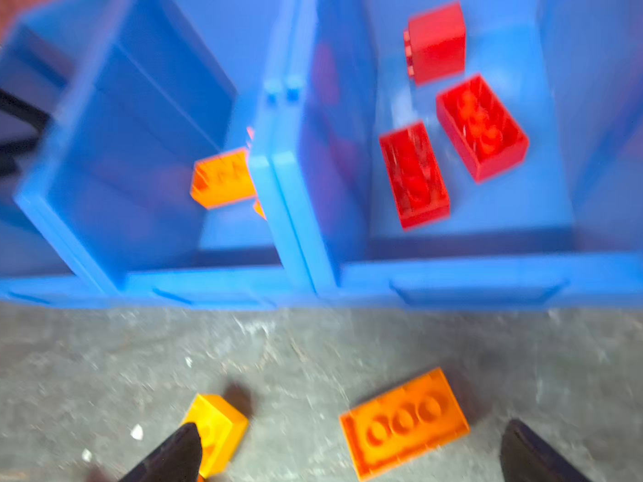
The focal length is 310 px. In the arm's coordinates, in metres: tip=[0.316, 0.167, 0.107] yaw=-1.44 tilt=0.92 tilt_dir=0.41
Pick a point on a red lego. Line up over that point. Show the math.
Red lego: at (411, 162)
Spot straight below the gripper: (396, 426)
Offset right in the picture ≈ 0.024 m
Offset up in the picture ≈ 0.149 m
Picture right, in the arm's axes = (cos(yaw), sin(yaw)) = (cos(-1.44), sin(-1.44)) = (0.130, -0.991)
Picture up, in the arm's axes = (-sin(yaw), cos(yaw)) = (0.991, 0.130)
Move = offset right × picture right + offset up × picture up = 0.024 × (0.130, -0.991) + 0.149 × (0.991, 0.130) = (0.151, -0.004) m
Goal = tip + move = (0.316, 0.167) + (0.151, -0.004) = (0.467, 0.163) m
Distance to move = √(0.151² + (-0.004)²) = 0.151 m
Lined up before moving (within 0.02 m)? 0.151 ≥ 0.02, so no
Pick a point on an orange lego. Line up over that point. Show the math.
Orange lego: at (414, 419)
Spot straight below the gripper: (396, 426)
Offset right in the picture ≈ 0.010 m
Offset up in the picture ≈ 0.003 m
Picture right, in the arm's axes = (cos(yaw), sin(yaw)) = (cos(-1.44), sin(-1.44)) = (0.130, -0.991)
Picture up, in the arm's axes = (-sin(yaw), cos(yaw)) = (0.991, 0.130)
Move = offset right × picture right + offset up × picture up = 0.010 × (0.130, -0.991) + 0.003 × (0.991, 0.130) = (0.004, -0.010) m
Goal = tip + move = (0.316, 0.167) + (0.004, -0.010) = (0.320, 0.157) m
Distance to move = √(0.004² + (-0.010)²) = 0.011 m
Lined up before moving (within 0.02 m)? 0.011 < 0.02, so yes
